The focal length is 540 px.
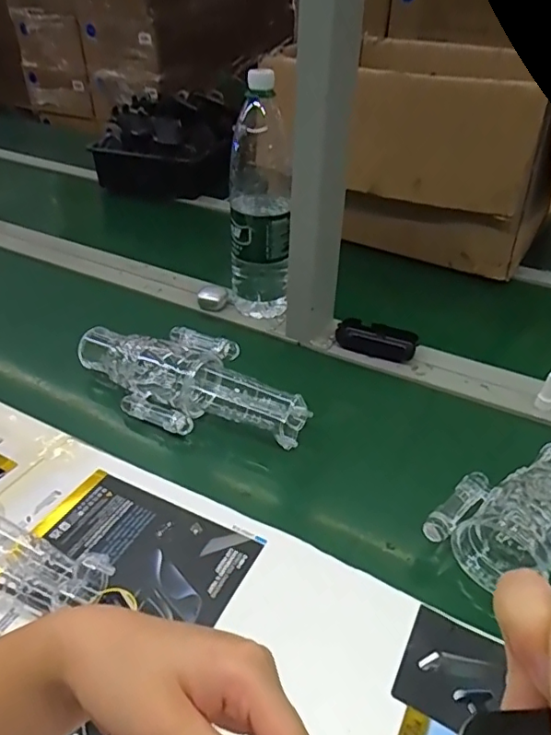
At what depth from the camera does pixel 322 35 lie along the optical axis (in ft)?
1.72

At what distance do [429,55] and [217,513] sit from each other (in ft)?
3.25

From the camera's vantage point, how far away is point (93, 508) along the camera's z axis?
51.6 cm

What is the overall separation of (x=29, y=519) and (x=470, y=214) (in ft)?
2.42

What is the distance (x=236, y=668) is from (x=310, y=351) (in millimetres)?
577

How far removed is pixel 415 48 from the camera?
1054 millimetres

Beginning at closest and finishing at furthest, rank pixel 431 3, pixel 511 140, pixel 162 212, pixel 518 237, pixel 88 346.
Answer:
pixel 88 346 → pixel 511 140 → pixel 518 237 → pixel 162 212 → pixel 431 3

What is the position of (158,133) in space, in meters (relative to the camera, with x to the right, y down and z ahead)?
(-0.248, -0.495, 1.137)

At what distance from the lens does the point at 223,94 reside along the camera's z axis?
48.90 inches

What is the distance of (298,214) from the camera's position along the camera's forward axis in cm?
64.6

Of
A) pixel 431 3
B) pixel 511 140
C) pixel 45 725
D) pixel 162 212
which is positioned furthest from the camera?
pixel 431 3

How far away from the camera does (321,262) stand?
67.8cm

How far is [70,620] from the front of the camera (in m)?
0.26

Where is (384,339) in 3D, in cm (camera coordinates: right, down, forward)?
(15.3, -3.9, 75.6)

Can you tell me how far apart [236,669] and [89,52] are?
91.47 inches

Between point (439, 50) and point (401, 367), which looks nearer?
point (401, 367)

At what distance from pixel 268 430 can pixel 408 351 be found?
0.792ft

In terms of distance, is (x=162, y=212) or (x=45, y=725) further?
(x=162, y=212)

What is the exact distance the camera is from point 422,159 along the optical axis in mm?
821

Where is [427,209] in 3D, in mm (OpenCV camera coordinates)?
(243, -253, 862)

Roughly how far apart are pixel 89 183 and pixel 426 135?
1310mm

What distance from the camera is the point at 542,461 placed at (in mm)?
535

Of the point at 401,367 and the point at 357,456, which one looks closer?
the point at 357,456
